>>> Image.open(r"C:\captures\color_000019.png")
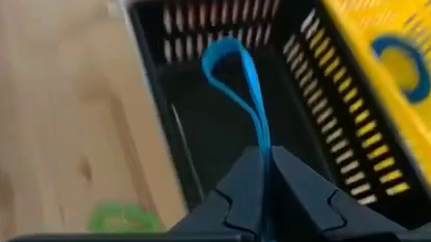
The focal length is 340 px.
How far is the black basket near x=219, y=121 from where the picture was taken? From where the picture was taken, the black basket near x=219, y=121 is about 8.2 inches away.
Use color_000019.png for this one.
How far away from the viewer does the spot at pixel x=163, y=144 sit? The depth of the spot at pixel x=163, y=144 is 13.4 inches.
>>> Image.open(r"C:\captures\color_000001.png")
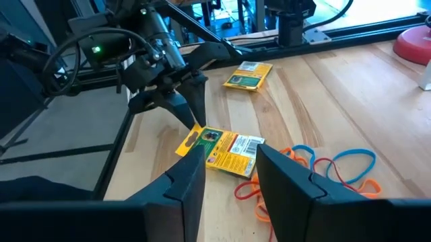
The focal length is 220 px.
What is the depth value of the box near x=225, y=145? The distance between the lens and the box near x=225, y=145 is 12.6 inches.
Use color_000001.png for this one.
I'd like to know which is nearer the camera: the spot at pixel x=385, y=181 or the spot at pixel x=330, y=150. From the camera's viewpoint, the closer of the spot at pixel x=385, y=181 and the spot at pixel x=330, y=150 is the spot at pixel x=385, y=181.
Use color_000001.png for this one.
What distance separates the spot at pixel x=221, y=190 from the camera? From the lens, the spot at pixel x=221, y=190 is about 11.0 inches away.
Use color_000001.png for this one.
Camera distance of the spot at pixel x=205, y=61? By my estimate, the spot at pixel x=205, y=61 is 11.5 inches from the camera.
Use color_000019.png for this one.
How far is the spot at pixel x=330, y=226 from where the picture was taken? The spot at pixel x=330, y=226 appears at a camera distance of 2.4 inches.
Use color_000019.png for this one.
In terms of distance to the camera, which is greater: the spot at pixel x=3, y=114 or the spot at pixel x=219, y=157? Comparing the spot at pixel x=219, y=157 and the spot at pixel x=3, y=114, the more distant object is the spot at pixel x=3, y=114.
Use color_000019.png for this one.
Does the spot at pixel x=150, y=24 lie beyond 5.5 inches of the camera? yes
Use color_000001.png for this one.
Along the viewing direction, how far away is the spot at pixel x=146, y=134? The spot at pixel x=146, y=134 is at a depth of 15.1 inches.
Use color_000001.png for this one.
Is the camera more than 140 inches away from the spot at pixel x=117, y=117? no
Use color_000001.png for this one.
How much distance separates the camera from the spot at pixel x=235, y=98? The distance between the camera and the spot at pixel x=235, y=98 comes out to 16.7 inches.
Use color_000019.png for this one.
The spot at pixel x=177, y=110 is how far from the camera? From the lens, the spot at pixel x=177, y=110 is about 8.1 inches away.
